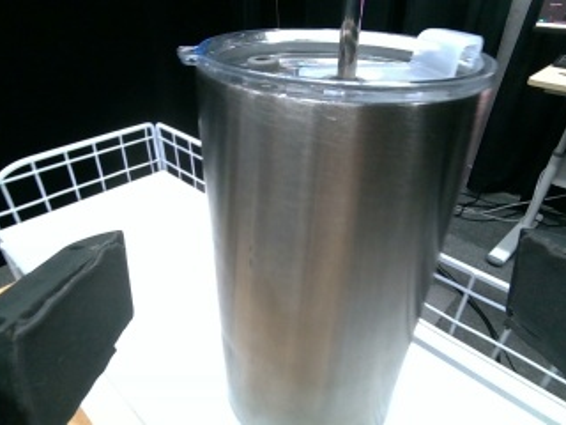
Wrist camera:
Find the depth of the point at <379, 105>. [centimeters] 9.4
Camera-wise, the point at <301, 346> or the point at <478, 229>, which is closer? point at <301, 346>
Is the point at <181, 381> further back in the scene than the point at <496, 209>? No
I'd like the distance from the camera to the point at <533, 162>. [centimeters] 175.5
